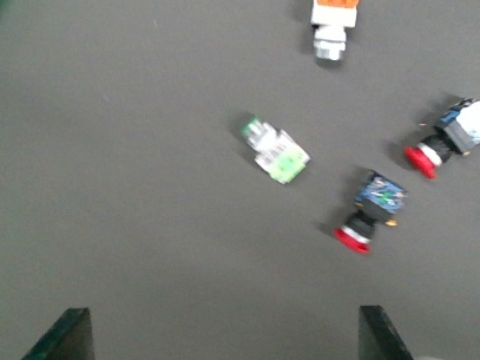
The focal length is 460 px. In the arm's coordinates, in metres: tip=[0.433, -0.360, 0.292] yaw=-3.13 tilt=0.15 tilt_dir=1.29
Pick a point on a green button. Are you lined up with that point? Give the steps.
Green button: at (276, 151)
Where the gripper would land: (257, 164)
Offset right in the picture ≈ 0.018 m
Offset up in the picture ≈ 0.012 m
Picture right, in the arm's axes = (cos(yaw), sin(yaw)) = (cos(-3.13), sin(-3.13)) = (-1.000, -0.012)
Picture up, in the arm's axes = (-sin(yaw), cos(yaw)) = (0.012, -1.000)
Move = offset right × picture right + offset up × picture up = 0.018 × (-1.000, -0.012) + 0.012 × (0.012, -1.000) = (-0.018, -0.012) m
Target = tip + move = (0.433, -0.360) + (-0.018, -0.012) = (0.415, -0.372) m
Distance to move = √((-0.018)² + (-0.012)²) = 0.022 m
Lined up (within 0.02 m)? 0.022 ≥ 0.02, so no
